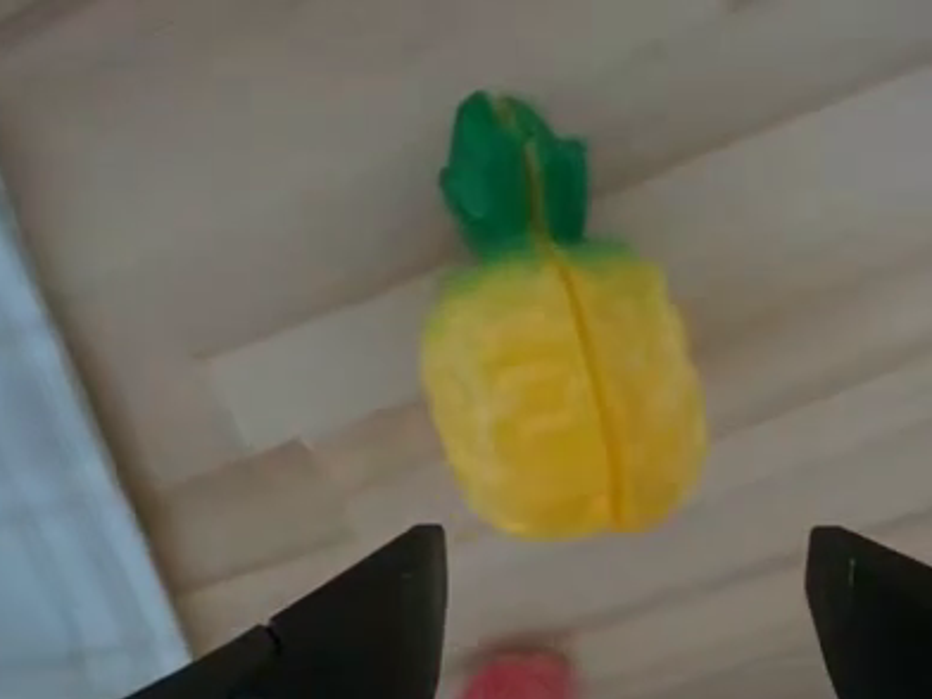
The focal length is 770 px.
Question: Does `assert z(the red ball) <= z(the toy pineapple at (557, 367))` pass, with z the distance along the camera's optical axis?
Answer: no

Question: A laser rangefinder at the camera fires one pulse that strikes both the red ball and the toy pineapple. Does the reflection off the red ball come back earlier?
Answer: no

